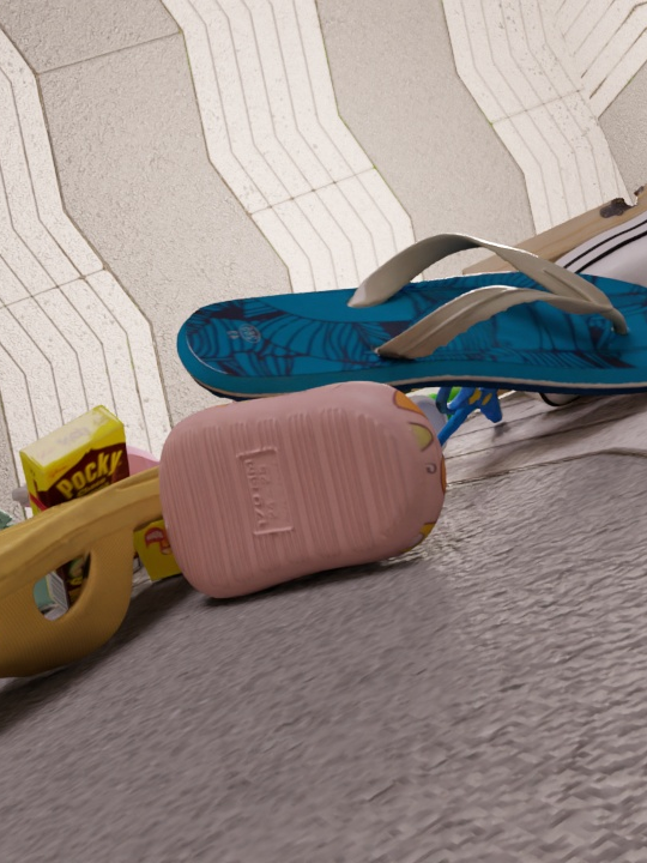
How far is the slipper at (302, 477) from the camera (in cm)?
52.7
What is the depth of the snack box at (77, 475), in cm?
70.4
